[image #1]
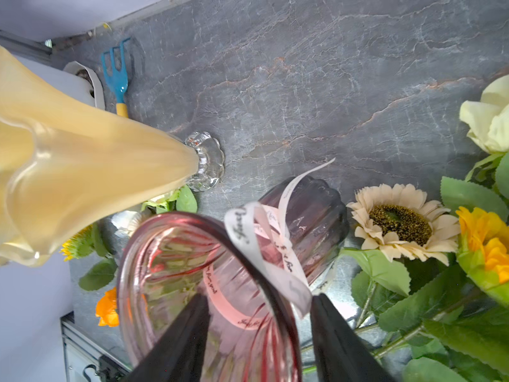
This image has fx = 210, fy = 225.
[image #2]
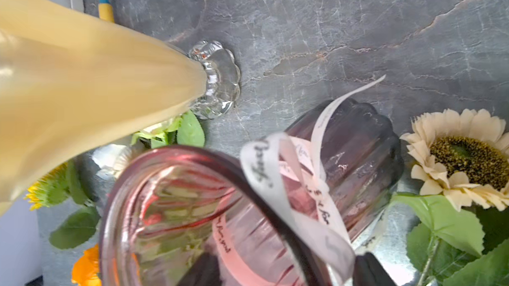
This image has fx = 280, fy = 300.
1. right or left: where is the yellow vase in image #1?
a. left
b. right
a
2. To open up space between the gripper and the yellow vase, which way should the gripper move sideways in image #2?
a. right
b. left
a
